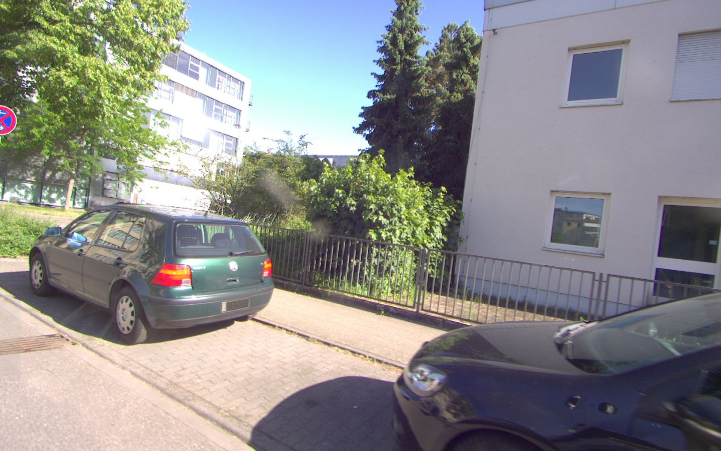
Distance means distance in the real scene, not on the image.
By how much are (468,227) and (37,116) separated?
97.0ft

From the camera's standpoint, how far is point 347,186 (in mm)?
7757

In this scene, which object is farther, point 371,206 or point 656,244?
point 656,244

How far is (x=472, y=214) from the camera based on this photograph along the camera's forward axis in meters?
10.7

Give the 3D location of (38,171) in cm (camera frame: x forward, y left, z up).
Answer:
(2837, 2475, 471)

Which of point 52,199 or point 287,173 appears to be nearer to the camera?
point 287,173

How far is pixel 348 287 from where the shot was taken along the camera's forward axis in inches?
288

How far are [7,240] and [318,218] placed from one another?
638 cm

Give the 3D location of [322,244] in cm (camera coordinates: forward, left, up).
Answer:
(916, 98, -20)

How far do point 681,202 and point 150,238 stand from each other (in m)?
10.7

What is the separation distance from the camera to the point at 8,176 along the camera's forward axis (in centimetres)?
2686

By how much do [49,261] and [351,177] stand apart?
5.11m

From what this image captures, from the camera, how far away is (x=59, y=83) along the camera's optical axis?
28.6 feet

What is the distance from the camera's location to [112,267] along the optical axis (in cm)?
415

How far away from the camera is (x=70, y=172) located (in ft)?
98.8

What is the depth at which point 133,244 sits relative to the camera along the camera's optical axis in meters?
4.74

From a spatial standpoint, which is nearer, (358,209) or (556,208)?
(358,209)

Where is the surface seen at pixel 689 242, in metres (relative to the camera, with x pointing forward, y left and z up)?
(11.37, -10.05, -0.20)

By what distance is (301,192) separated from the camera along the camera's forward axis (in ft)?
65.9

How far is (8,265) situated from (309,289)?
566 centimetres

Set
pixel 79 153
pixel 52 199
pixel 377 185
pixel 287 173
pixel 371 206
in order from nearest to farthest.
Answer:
pixel 371 206, pixel 377 185, pixel 287 173, pixel 79 153, pixel 52 199

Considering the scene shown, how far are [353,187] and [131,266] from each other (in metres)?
4.09

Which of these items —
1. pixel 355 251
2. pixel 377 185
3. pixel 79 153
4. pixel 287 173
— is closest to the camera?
pixel 355 251
